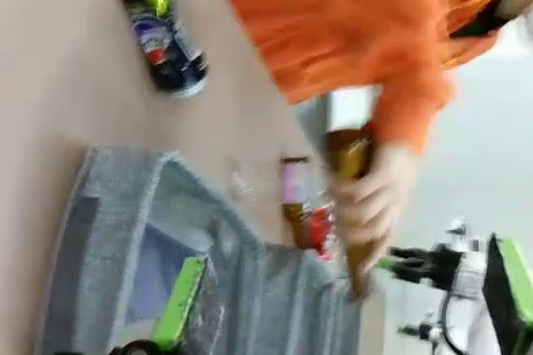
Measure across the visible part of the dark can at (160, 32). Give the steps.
Physical span ~ 5.1 cm
Endpoints: (137, 40), (184, 26)
Span in the image = sqrt((184 - 137)**2 + (40 - 26)**2) = 49 px
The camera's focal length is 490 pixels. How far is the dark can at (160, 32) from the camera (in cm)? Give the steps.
Distance = focal length * physical span / span in the image = 490 * 5.1 / 49 = 51.0 cm
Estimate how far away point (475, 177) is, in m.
3.682
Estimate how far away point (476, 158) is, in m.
3.445
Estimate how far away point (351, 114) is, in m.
1.692
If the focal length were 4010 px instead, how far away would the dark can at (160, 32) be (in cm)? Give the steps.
Distance = focal length * physical span / span in the image = 4010 * 5.1 / 49 = 417.4 cm
